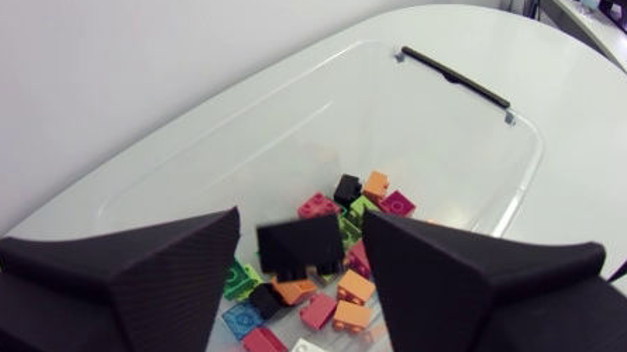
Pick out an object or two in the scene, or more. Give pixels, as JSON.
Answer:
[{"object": "dark brick", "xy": [302, 245]}]

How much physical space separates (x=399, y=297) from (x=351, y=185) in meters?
0.275

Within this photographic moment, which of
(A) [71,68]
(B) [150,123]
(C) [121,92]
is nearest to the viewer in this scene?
(A) [71,68]

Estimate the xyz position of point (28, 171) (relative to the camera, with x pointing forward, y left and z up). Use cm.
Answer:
(34.0, 42.6, -1.1)

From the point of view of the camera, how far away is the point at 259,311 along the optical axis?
0.910 feet

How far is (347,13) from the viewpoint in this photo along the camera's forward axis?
61.6 centimetres

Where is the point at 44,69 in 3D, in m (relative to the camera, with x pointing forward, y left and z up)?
(0.286, 0.348, 0.123)

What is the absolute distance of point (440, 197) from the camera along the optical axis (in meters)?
0.325

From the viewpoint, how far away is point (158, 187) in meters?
0.200

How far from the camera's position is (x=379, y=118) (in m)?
0.322

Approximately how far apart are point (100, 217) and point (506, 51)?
2.433 ft

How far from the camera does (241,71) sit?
528mm

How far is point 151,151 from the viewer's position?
17.27 inches

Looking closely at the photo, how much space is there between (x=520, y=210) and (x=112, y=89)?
582 mm

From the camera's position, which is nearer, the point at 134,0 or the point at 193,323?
the point at 193,323

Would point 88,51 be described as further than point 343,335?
Yes

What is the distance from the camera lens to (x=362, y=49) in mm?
268

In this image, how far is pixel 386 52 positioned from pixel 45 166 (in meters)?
0.493
